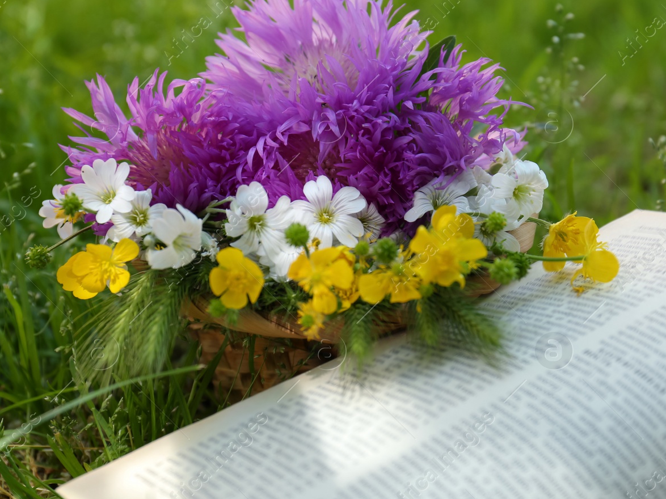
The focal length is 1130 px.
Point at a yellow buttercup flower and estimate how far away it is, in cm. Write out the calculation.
Position in the image: (98, 269)
Edge pixels: (62, 284), (138, 251)
Apparent size = sqrt((138 - 62)^2 + (284 - 251)^2) = 83 px
True size ≈ 2.4 cm
Distance from the camera = focal length * true size / apparent size = 1130 * 2.4 / 83 = 32.7 cm
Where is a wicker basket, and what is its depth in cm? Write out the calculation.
Position in the image: (283, 339)
Edge pixels: (201, 361), (531, 246)
Apparent size = sqrt((531 - 201)^2 + (361 - 246)^2) = 349 px
True size ≈ 11.3 cm
Distance from the camera = focal length * true size / apparent size = 1130 * 11.3 / 349 = 36.6 cm
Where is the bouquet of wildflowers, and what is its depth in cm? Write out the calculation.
Position in the image: (304, 182)
Edge pixels: (41, 209), (531, 164)
Apparent size = sqrt((531 - 41)^2 + (209 - 164)^2) = 492 px
True size ≈ 15.1 cm
Distance from the camera = focal length * true size / apparent size = 1130 * 15.1 / 492 = 34.7 cm
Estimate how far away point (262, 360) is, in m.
0.370
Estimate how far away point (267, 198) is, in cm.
33.4
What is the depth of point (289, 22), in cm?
35.5
